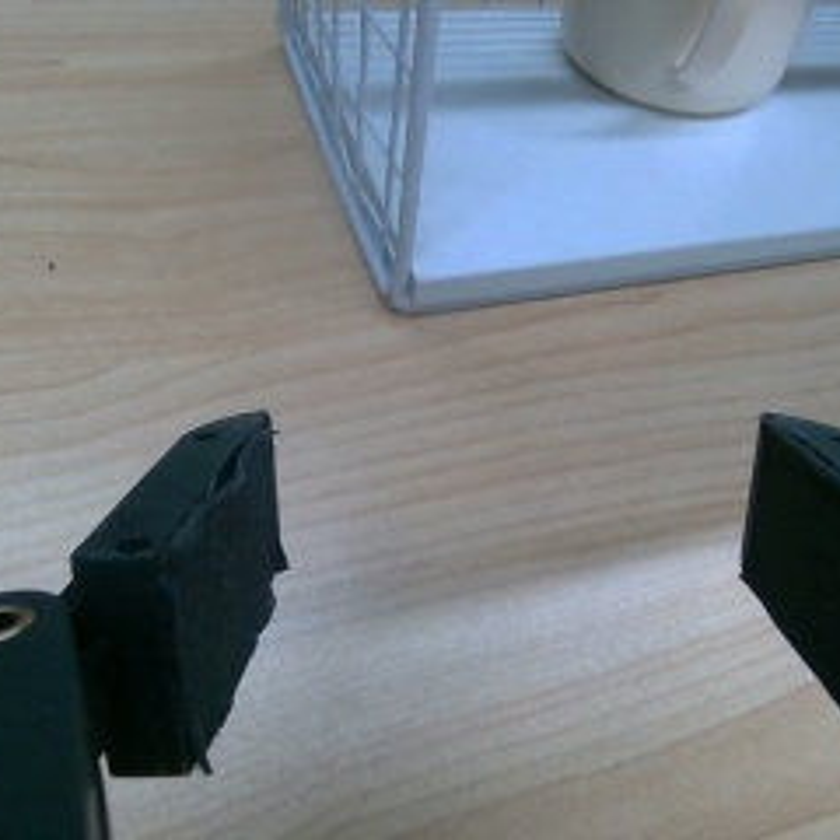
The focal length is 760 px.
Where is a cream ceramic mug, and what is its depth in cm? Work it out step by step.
Position in the image: (687, 57)
Opposite edges: (572, 57), (789, 57)
Size in pixels = 789 - 572 = 217 px
Actual size ≈ 7.5 cm
Distance = focal length * actual size / size in pixels = 760 * 7.5 / 217 = 26.3 cm
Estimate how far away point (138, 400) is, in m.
0.183
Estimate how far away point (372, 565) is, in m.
0.165
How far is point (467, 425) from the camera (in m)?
0.192
